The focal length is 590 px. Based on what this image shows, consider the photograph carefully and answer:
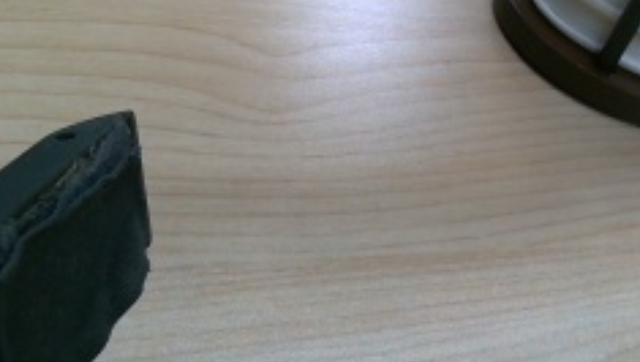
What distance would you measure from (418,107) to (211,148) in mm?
63

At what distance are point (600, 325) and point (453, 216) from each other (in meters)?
0.043

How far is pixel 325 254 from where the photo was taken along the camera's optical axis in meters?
0.141

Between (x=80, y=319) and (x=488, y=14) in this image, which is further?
(x=488, y=14)

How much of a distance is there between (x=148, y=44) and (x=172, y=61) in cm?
1.0

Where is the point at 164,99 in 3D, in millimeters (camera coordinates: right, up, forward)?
(-42, 23, 165)

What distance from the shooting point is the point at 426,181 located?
16.0 centimetres

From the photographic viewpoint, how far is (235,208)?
0.479 ft

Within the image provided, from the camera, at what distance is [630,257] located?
15.2cm

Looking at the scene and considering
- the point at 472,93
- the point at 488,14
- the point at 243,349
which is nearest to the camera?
the point at 243,349

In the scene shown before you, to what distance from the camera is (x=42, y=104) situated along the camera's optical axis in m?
0.158

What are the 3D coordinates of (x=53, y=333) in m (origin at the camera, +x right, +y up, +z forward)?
(-0.030, -0.017, 0.072)

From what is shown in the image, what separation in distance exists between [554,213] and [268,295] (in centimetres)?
8.1

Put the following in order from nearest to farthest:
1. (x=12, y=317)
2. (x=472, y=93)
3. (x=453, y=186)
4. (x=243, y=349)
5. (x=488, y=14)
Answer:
(x=12, y=317) < (x=243, y=349) < (x=453, y=186) < (x=472, y=93) < (x=488, y=14)

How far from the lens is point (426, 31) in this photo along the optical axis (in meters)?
0.203

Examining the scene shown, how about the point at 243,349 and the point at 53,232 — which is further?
the point at 243,349

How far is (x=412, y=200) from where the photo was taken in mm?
155

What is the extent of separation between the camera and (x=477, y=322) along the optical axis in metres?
0.135

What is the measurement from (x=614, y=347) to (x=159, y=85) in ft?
0.442

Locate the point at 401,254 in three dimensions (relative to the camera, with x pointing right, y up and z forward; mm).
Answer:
(20, -17, 144)

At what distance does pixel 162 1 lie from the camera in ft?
0.632

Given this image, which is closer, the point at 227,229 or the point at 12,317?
the point at 12,317

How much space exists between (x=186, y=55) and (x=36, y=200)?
0.115 meters
